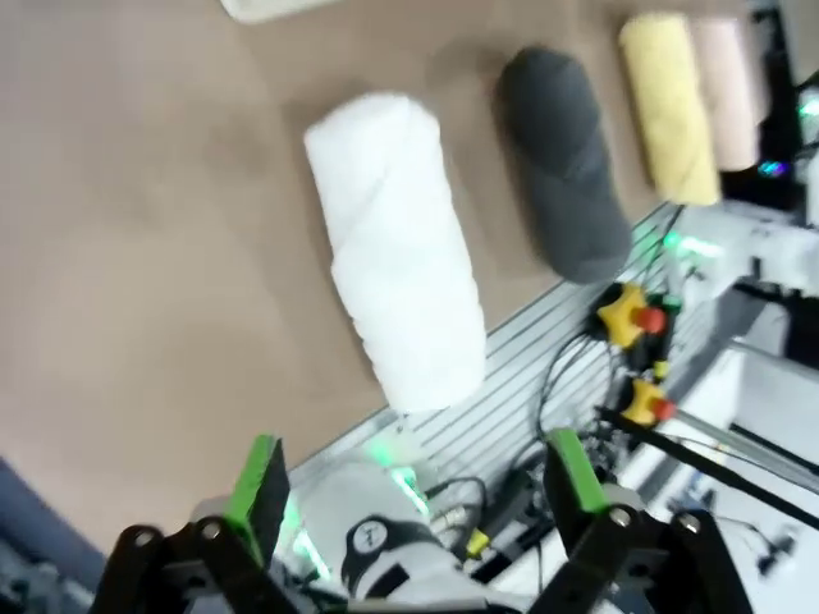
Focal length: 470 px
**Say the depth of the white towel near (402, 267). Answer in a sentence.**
From where the picture was taken, the white towel near (402, 267) is about 27.3 centimeters away.

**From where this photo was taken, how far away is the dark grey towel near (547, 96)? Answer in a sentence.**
Along the camera's viewing axis, the dark grey towel near (547, 96) is 30.3 centimeters out.

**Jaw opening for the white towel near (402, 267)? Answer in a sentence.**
The width across the white towel near (402, 267) works out to 8.5 centimeters.

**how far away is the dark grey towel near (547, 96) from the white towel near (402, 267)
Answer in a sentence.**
Taking depth into account, the white towel near (402, 267) and the dark grey towel near (547, 96) are 17.0 centimeters apart.

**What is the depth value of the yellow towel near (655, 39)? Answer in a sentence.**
The yellow towel near (655, 39) sits 36.4 centimeters from the camera.

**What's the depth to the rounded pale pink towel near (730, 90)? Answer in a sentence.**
The camera is separated from the rounded pale pink towel near (730, 90) by 44.9 centimeters.

